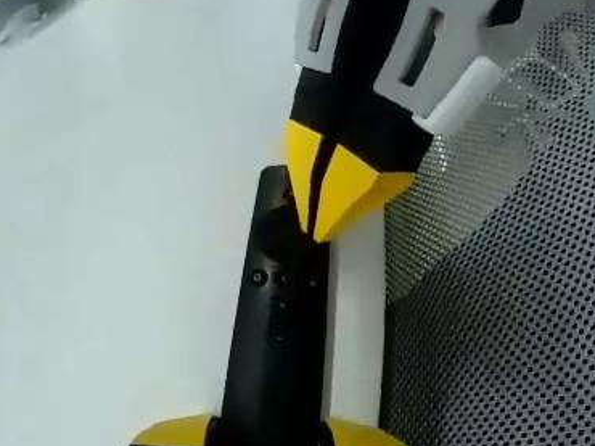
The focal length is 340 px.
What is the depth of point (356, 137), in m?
0.117
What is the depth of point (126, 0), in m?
0.353
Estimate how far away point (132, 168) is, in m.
0.191
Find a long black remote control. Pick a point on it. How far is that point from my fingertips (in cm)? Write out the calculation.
Where the fingertips would meet: at (264, 378), depth: about 12.4 cm
Long black remote control: at (270, 422), depth: about 12.4 cm
Forward = object depth - fingertip depth = 12.4 - 12.4 = 0.0 cm
Right of the fingertips: about 0.3 cm
Down from the fingertips: about 2.0 cm
Total distance = sqrt(forward^2 + right^2 + down^2) = sqrt(0.0^2 + 0.3^2 + 2.0^2) = 2.0 cm
